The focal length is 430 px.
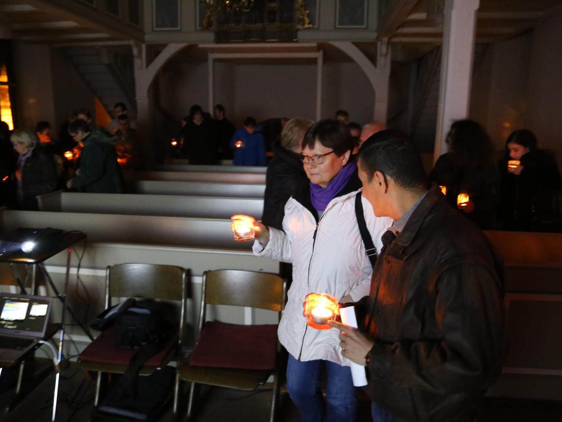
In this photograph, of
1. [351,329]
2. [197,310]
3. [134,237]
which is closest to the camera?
[351,329]

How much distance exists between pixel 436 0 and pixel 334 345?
3617 millimetres

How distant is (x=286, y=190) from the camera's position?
2.42 m

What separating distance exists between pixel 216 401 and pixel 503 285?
2.20 metres

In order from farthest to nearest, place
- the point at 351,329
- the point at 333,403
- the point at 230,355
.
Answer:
the point at 230,355
the point at 333,403
the point at 351,329

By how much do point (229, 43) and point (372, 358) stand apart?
8.36 meters

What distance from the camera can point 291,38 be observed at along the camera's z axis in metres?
8.38

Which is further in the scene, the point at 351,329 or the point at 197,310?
the point at 197,310

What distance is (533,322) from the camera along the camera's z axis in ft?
8.66

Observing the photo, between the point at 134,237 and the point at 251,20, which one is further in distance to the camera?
the point at 251,20

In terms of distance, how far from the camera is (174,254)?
117 inches

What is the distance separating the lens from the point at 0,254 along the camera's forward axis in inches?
96.0

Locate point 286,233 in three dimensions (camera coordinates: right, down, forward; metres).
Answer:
(0.03, 0.11, 2.09)

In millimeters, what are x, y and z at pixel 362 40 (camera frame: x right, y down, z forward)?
(1571, -3279, 8326)

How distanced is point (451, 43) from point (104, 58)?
344 inches

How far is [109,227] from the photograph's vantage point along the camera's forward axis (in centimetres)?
361

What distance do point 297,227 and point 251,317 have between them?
117cm

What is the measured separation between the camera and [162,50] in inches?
359

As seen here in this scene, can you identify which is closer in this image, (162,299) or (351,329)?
(351,329)

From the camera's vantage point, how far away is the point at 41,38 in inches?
338

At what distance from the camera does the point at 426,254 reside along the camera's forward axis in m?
1.18

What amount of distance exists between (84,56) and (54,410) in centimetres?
973

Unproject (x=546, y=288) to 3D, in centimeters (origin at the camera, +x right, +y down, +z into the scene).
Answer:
(158, 46, 259)
